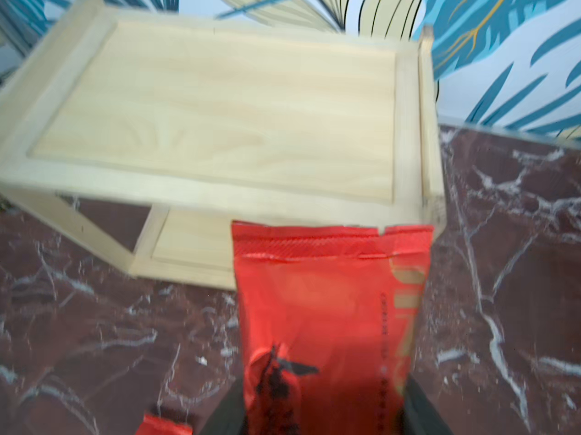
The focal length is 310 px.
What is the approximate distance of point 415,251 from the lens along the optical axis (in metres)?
0.081

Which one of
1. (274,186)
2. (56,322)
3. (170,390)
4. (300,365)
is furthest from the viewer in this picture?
(56,322)

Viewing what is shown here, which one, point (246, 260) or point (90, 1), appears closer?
point (246, 260)

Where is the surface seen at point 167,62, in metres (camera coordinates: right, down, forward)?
(-0.102, -0.123, 0.272)

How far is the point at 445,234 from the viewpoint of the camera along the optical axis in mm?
413

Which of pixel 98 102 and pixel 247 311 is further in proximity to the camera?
pixel 98 102

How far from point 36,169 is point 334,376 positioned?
0.244 m

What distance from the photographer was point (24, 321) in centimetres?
40.3

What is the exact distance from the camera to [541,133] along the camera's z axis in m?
0.503

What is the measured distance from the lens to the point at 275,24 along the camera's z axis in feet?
1.563

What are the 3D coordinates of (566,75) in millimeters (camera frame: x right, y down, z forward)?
(414, -198, 416)

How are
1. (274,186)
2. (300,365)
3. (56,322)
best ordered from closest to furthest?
1. (300,365)
2. (274,186)
3. (56,322)

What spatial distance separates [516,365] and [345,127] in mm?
335

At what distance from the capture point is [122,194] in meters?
0.217

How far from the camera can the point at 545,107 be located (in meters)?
0.464

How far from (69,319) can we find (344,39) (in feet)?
1.400

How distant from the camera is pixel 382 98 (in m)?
0.241

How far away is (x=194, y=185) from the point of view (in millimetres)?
214

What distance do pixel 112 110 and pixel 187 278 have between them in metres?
0.200

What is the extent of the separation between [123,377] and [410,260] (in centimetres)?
39.1

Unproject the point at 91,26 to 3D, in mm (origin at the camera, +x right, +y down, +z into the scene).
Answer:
(-173, -157, 288)

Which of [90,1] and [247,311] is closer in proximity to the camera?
[247,311]

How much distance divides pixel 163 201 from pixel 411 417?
0.615 ft
